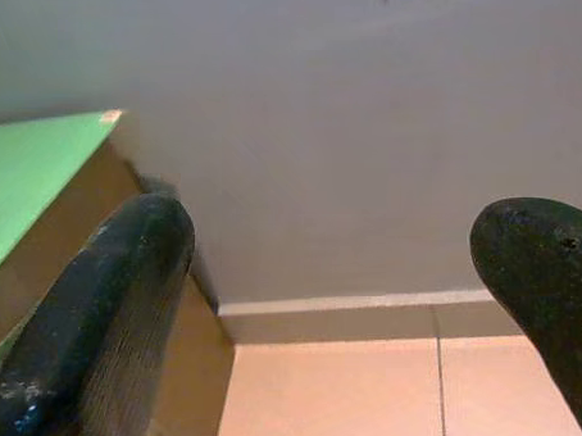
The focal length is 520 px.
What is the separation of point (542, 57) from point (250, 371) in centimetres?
67.3

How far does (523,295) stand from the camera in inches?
3.47

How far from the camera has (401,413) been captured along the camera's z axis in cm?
79.5

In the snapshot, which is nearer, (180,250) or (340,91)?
(180,250)

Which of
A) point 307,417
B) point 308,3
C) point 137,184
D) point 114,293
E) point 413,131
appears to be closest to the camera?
point 114,293

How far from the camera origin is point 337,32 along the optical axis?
532mm

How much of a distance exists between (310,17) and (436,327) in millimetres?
534

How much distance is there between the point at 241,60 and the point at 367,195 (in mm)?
243

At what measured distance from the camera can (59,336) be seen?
2.43 inches

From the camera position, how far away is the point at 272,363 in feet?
3.002

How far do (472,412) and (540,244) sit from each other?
2.542 ft

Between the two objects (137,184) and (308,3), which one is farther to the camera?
(137,184)

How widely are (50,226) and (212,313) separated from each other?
0.408m

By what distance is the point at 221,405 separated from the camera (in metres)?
0.872

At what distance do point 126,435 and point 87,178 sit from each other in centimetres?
53.7

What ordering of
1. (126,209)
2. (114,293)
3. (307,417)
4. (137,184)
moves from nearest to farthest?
1. (114,293)
2. (126,209)
3. (137,184)
4. (307,417)

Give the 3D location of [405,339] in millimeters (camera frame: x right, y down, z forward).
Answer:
(189, 198, 864)

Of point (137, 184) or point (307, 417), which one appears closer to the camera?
point (137, 184)

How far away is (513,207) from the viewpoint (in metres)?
0.092

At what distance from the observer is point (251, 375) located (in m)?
0.913

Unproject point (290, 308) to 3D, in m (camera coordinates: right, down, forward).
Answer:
(-0.001, 0.148, 0.866)

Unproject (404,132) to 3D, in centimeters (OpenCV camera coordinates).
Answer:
(13.4, -10.1, 60.7)

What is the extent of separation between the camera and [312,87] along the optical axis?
1.922 feet
